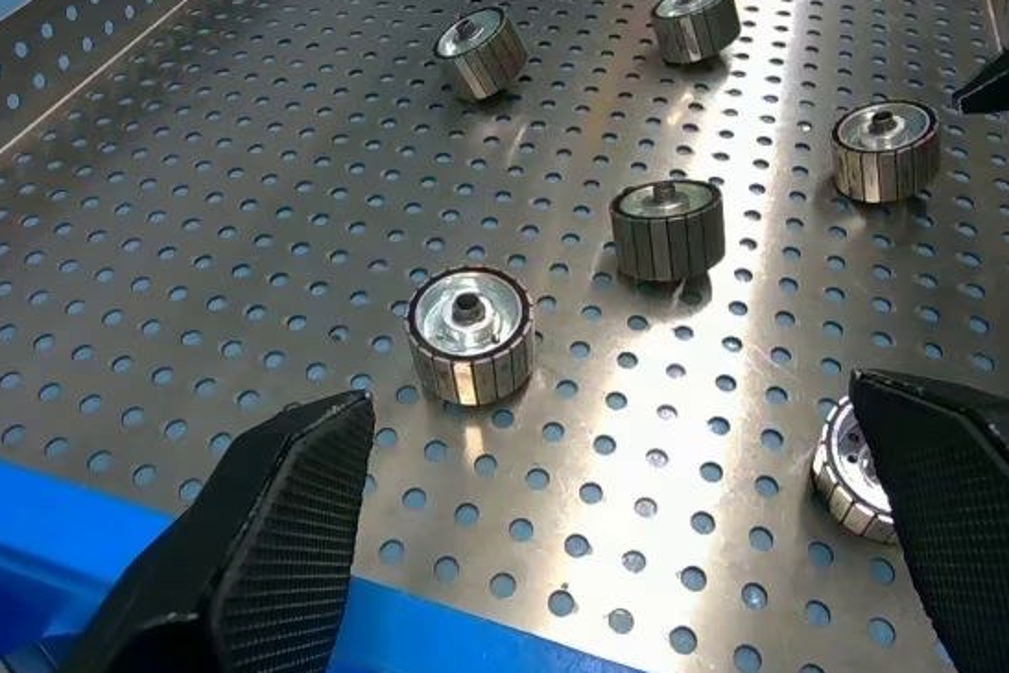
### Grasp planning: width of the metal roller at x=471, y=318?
1.4 in

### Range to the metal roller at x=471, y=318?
8.3 in

